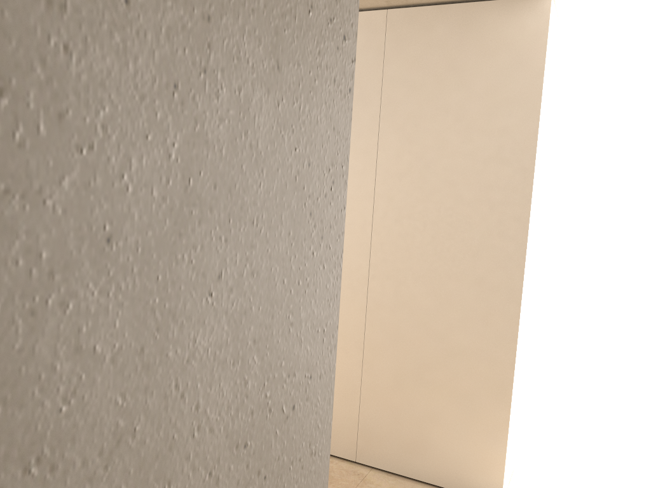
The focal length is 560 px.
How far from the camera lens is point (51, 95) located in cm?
23

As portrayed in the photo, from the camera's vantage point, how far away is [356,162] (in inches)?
120

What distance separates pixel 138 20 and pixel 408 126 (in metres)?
2.75

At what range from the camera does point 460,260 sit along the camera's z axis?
2846 mm

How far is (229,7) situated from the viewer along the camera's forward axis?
0.33 m

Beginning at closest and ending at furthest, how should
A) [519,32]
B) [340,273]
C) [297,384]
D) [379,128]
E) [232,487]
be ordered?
[232,487] → [297,384] → [340,273] → [519,32] → [379,128]

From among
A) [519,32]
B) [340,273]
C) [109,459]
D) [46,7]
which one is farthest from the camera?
[519,32]

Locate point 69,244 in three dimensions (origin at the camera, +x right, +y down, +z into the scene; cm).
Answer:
(-11, 0, 24)

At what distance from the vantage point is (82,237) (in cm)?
25

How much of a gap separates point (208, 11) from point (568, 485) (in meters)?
3.44

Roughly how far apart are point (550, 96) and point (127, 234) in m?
3.09

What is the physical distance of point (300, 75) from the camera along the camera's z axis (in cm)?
41

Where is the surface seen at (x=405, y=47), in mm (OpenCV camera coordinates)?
(410, -1008, 2896)

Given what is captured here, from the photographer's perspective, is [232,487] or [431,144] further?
[431,144]

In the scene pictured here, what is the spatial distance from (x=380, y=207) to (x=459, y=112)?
0.63 meters

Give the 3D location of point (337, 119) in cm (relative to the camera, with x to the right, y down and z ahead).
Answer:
(1, -10, 47)

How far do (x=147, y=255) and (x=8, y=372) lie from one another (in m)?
0.08

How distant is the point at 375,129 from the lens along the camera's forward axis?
9.84 feet

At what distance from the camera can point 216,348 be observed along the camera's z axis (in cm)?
35

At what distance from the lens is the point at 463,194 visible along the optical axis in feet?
9.24

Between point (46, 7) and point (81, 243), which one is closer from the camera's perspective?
point (46, 7)

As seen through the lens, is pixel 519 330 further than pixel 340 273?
Yes

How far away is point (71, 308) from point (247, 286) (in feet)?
0.46
